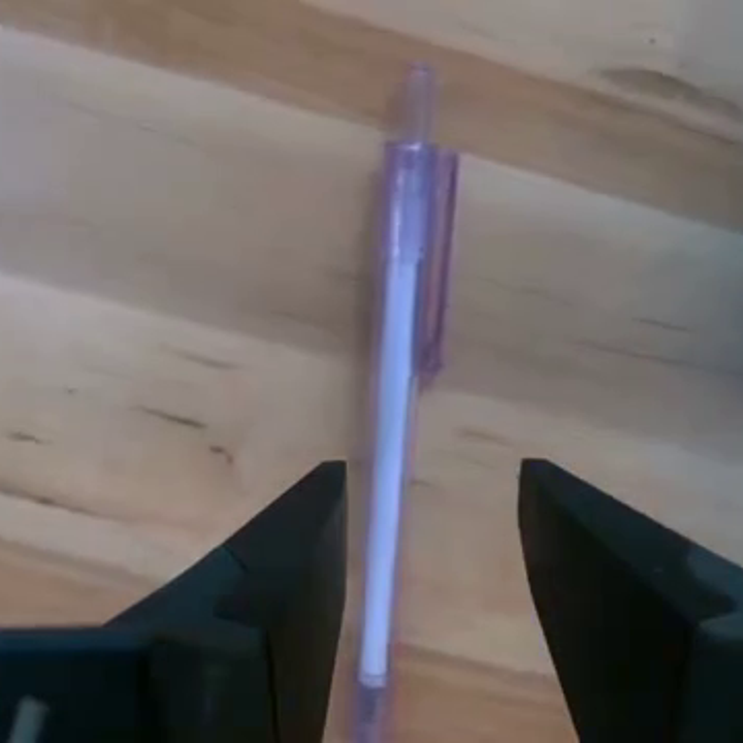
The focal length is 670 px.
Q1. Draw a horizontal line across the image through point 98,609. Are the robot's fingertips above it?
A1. Yes.

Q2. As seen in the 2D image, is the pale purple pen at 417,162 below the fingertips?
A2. No.

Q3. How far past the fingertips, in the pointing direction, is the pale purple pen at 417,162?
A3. 1.4 inches.

